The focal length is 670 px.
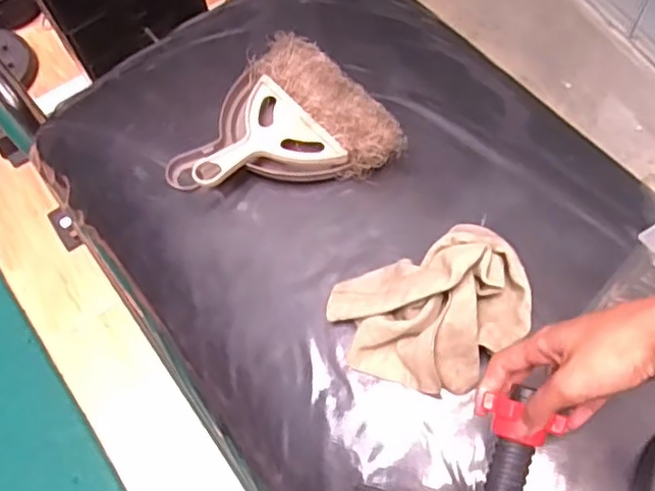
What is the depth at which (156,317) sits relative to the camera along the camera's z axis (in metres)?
0.643

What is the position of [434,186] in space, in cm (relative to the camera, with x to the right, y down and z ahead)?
(9.6, -5.3, 60.5)

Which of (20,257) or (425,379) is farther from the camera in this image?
(20,257)

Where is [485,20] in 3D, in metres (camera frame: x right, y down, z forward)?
(0.333, -0.474, 1.417)

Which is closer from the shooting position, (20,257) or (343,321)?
(343,321)

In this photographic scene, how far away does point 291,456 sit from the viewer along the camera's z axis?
0.543 meters

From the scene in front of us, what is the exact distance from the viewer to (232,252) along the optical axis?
61.1 centimetres

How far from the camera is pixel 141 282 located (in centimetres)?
65.4

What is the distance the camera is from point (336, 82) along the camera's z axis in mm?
623

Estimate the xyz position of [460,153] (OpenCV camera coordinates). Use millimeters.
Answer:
(122, -84, 615)

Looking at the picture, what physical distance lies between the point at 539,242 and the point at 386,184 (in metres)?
0.142

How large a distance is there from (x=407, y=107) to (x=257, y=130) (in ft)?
0.463

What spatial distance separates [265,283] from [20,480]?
0.835 meters

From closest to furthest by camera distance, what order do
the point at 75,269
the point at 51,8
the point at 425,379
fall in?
1. the point at 425,379
2. the point at 51,8
3. the point at 75,269

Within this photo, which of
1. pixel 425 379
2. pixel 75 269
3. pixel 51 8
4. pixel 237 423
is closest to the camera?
pixel 425 379

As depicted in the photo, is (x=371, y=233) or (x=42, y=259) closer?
(x=371, y=233)

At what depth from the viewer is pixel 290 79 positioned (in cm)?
64.5

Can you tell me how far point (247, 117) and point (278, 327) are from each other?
0.669ft

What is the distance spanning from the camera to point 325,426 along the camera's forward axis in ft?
1.757

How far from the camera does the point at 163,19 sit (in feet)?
3.272

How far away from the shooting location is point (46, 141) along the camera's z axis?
2.517 feet

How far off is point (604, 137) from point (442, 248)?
3.133 feet

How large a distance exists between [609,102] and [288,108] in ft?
3.101
